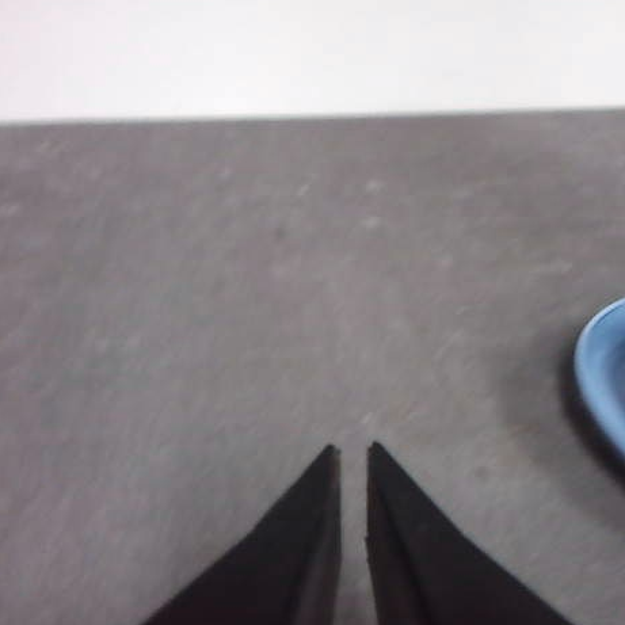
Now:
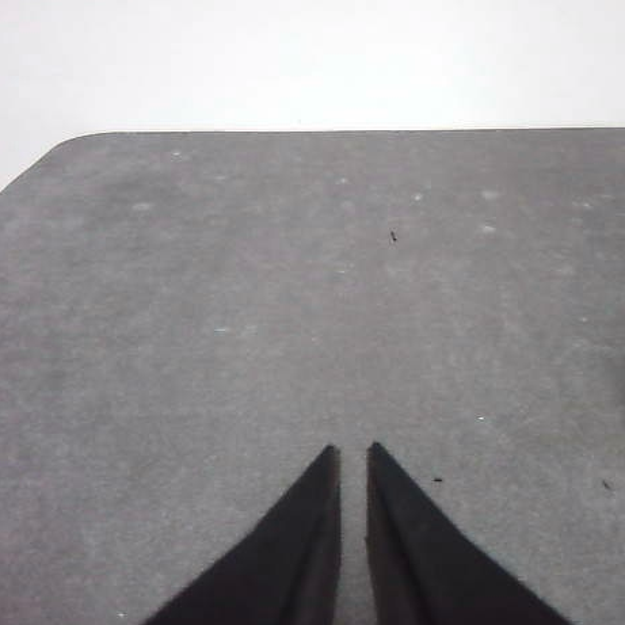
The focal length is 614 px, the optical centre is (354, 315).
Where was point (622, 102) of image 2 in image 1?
[496, 88]
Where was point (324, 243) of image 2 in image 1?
[209, 243]
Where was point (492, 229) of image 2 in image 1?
[376, 222]
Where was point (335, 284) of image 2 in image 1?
[222, 287]
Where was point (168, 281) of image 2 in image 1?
[41, 293]
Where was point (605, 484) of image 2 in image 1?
[480, 472]
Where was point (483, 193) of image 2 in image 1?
[366, 183]
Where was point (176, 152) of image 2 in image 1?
[44, 145]
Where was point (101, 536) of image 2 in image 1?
out of view
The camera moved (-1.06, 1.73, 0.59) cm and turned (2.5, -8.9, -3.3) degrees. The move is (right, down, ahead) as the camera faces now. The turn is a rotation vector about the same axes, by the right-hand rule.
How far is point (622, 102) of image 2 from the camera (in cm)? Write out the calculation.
In image 1: (496, 88)
Lens distortion: small
Without the rotation = (496, 88) rotated by (-2.5, 8.9, 3.3) degrees = (611, 119)
Disparity in y = 119 - 102 = 17 px
Pixels from centre = 119 - 315 = -196 px
Depth = (focal length · move down - pixels from centre · move ahead) / disparity = (614 · 1.73 - (-196) · 0.59) / 17 = (1062.22 - (-115.64)) / 17 = 1177.86 / 17 = 69.3 cm
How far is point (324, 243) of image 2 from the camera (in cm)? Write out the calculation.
In image 1: (209, 243)
Lens distortion: small
Without the rotation = (209, 243) rotated by (-2.5, 8.9, 3.3) degrees = (311, 266)
Disparity in y = 266 - 243 = 23 px
Pixels from centre = 266 - 315 = -49 px
Depth = (focal length · move down - pixels from centre · move ahead) / disparity = (614 · 1.73 - (-49) · 0.59) / 23 = (1062.22 - (-28.91)) / 23 = 1091.13 / 23 = 47.4 cm
